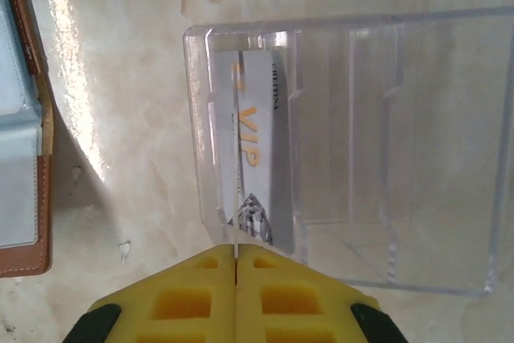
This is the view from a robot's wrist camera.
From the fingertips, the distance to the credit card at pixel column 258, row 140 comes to 2.8 in.
